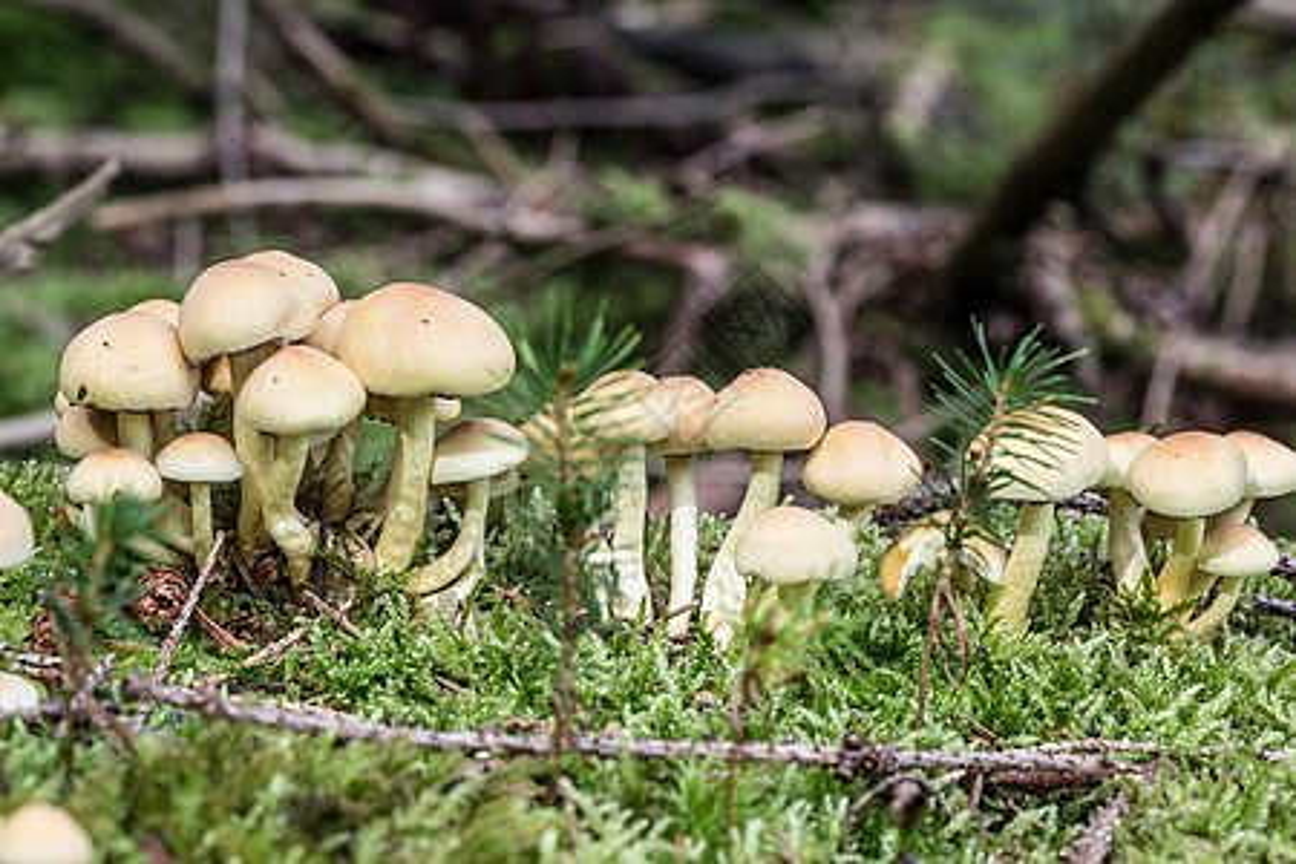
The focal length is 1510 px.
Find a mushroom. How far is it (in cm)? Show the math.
Pixel: (416, 375)
Endpoints: (398, 568), (430, 286)
Size in pixels = sqrt((430 - 398)^2 + (568 - 286)^2) = 284 px
Real size ≈ 5.9 cm
Distance = focal length * real size / size in pixels = 1510 * 5.9 / 284 = 31.4 cm
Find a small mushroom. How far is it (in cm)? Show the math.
Pixel: (767, 439)
Endpoints: (715, 640), (779, 370)
Size in pixels = sqrt((779 - 715)^2 + (640 - 370)^2) = 277 px
Real size ≈ 6.1 cm
Distance = focal length * real size / size in pixels = 1510 * 6.1 / 277 = 33.3 cm
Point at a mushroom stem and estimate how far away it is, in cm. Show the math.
Pixel: (724, 563)
Endpoints: (715, 640), (770, 453)
Size in pixels = sqrt((770 - 715)^2 + (640 - 453)^2) = 195 px
Real size ≈ 4.5 cm
Distance = focal length * real size / size in pixels = 1510 * 4.5 / 195 = 34.8 cm
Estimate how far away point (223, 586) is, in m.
0.351
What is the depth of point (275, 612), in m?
0.347
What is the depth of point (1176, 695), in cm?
33.7
